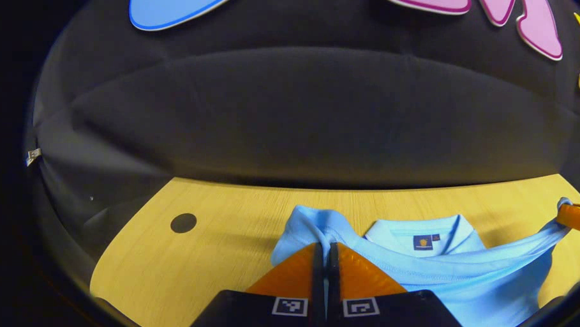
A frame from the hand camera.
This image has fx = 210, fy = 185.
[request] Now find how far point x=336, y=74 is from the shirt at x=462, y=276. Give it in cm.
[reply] 29.3
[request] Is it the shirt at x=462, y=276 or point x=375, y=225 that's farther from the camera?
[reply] point x=375, y=225
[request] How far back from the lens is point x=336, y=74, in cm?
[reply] 19.2
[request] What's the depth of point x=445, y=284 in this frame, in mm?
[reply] 129
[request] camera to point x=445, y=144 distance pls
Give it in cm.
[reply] 22.7
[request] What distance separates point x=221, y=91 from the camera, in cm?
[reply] 22.9
